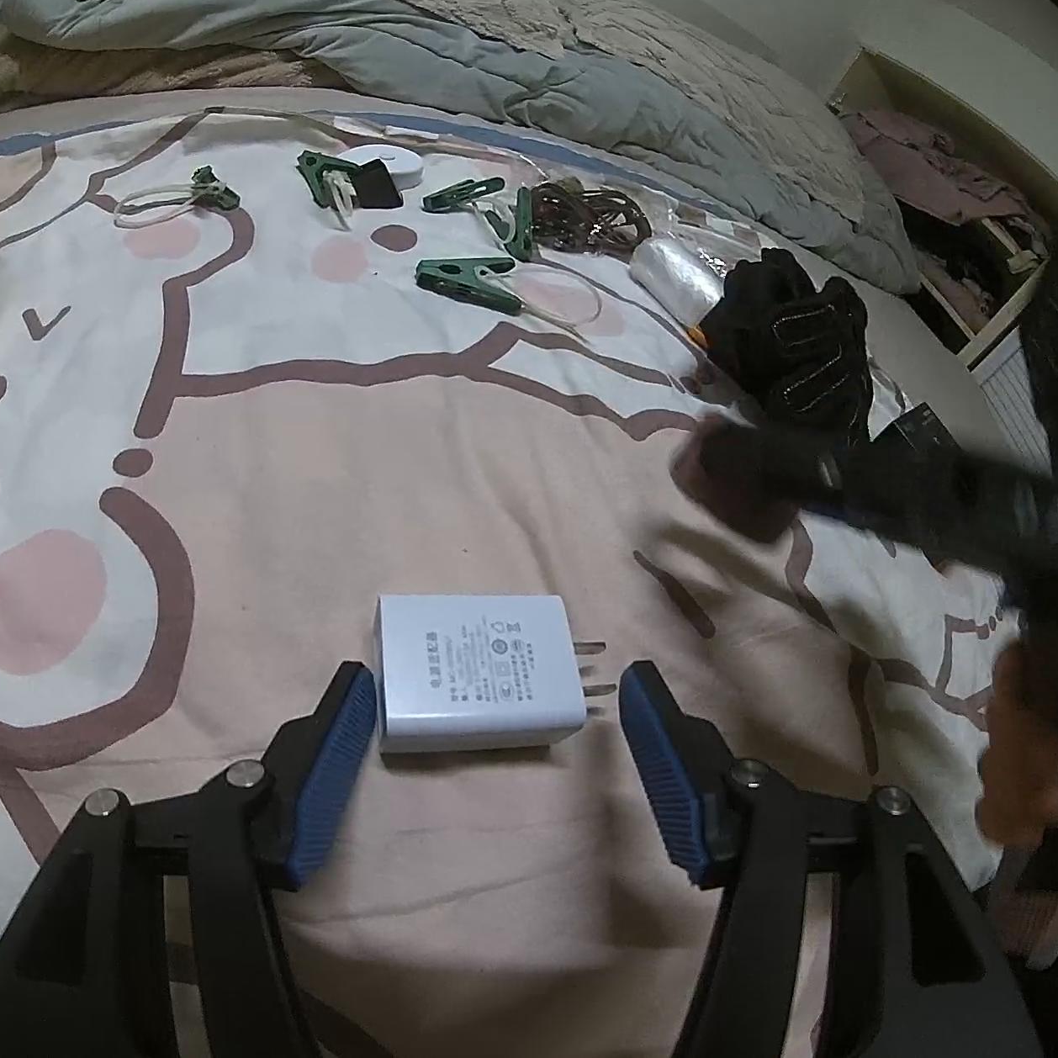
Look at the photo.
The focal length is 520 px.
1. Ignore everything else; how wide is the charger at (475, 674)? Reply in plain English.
The charger at (475, 674) is approximately 0.05 m in width.
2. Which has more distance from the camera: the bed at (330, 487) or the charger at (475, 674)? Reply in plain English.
Of the charger at (475, 674) and the bed at (330, 487), the more remote from the camera is the bed.
